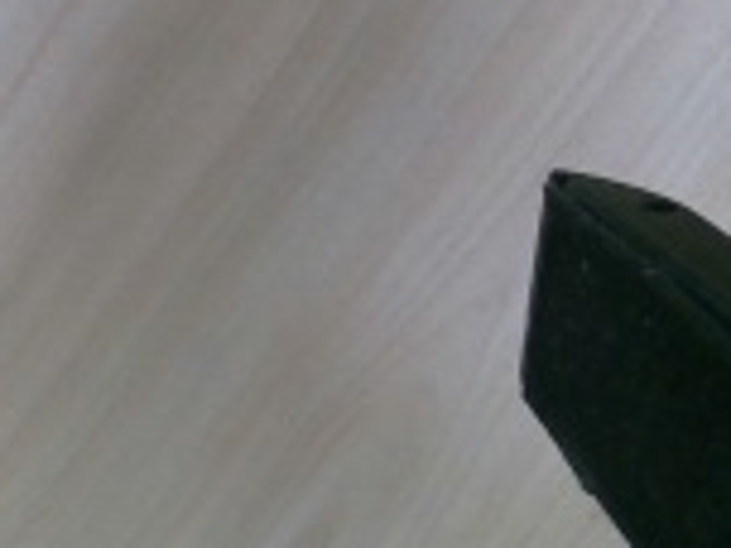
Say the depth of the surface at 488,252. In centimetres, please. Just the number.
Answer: 26.4
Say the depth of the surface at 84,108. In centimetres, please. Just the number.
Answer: 22.4
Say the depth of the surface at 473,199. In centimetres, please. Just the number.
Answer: 25.9
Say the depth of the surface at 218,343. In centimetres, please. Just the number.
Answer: 25.2
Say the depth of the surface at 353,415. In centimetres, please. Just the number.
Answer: 26.8
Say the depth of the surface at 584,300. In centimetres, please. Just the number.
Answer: 10.0
